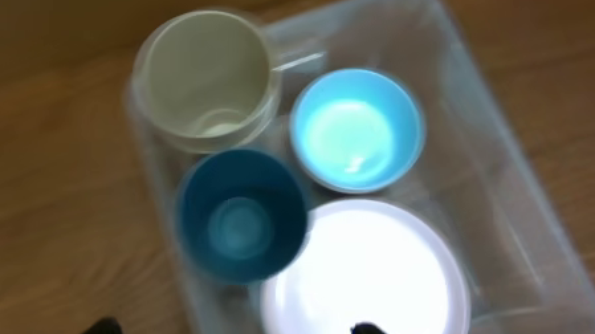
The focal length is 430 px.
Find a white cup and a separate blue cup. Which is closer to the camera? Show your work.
White cup: pixel (204, 73), depth ≈ 35.1 cm
Separate blue cup: pixel (358, 119), depth ≈ 44.6 cm
Depths: 35.1 < 44.6
Closer: white cup
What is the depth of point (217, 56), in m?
0.326
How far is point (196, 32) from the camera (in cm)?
29.7
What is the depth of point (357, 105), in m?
0.445
